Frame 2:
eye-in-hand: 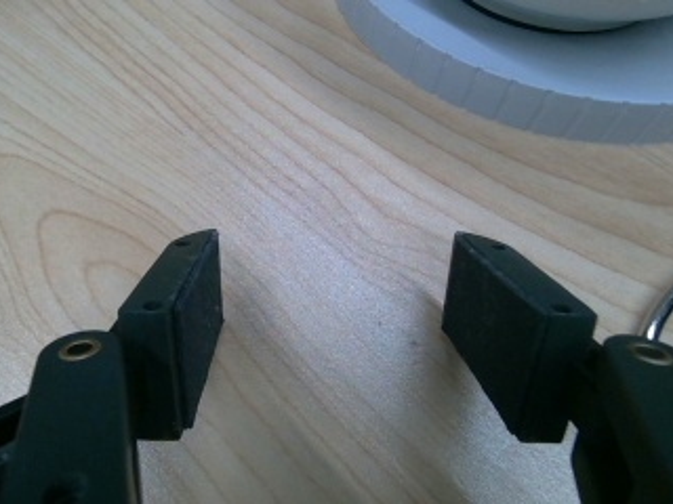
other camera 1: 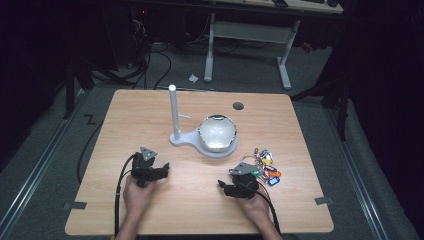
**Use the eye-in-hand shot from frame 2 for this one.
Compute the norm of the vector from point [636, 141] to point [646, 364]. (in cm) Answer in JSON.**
{"result_cm": 10.3}

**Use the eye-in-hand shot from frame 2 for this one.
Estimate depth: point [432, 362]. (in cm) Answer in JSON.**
{"result_cm": 10.5}

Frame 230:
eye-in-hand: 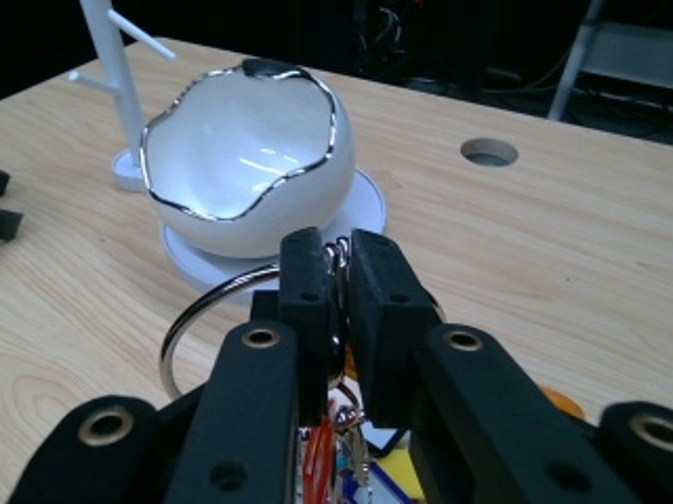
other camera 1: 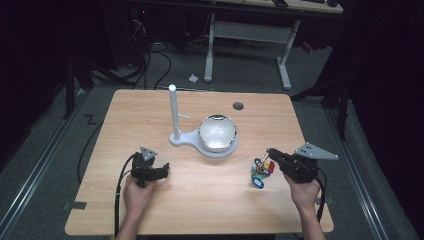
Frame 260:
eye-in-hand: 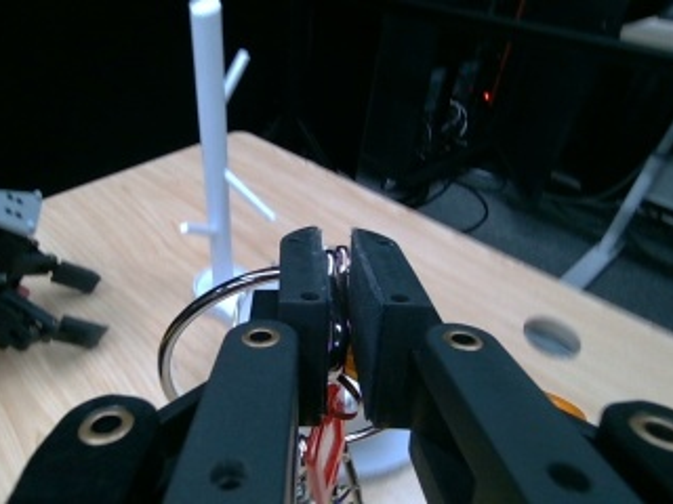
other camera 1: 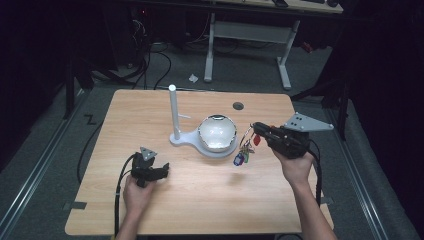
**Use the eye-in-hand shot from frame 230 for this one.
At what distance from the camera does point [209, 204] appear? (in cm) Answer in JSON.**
{"result_cm": 31.0}

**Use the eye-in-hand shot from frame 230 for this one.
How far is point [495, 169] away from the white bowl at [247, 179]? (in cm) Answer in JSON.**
{"result_cm": 21.4}

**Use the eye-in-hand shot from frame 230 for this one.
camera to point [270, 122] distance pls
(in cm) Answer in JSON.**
{"result_cm": 33.6}

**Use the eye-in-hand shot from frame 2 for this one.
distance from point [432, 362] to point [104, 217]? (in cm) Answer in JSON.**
{"result_cm": 9.1}

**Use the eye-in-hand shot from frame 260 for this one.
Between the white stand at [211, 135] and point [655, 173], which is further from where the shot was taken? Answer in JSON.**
{"result": "point [655, 173]"}

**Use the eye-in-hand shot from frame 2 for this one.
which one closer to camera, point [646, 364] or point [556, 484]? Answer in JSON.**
{"result": "point [646, 364]"}

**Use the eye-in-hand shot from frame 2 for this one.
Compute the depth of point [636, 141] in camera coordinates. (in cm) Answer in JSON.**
{"result_cm": 14.2}

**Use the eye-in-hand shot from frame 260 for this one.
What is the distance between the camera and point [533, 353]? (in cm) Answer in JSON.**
{"result_cm": 42.1}

